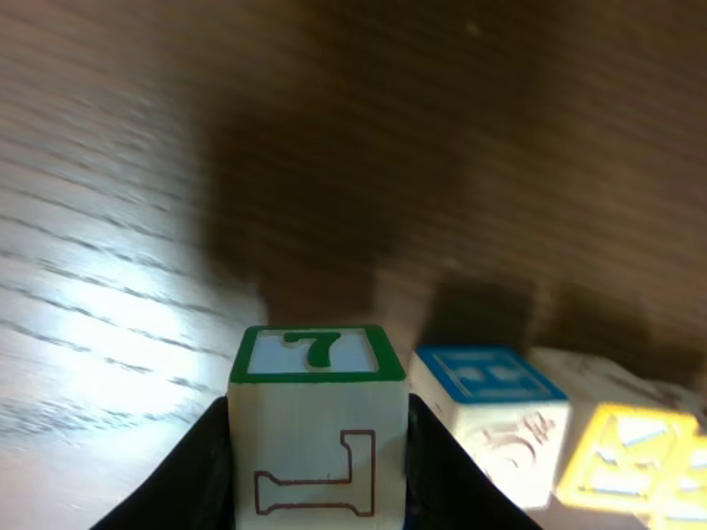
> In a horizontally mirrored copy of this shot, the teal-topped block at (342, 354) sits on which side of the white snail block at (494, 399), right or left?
Right.
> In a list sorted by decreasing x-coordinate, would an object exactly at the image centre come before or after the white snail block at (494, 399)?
After.
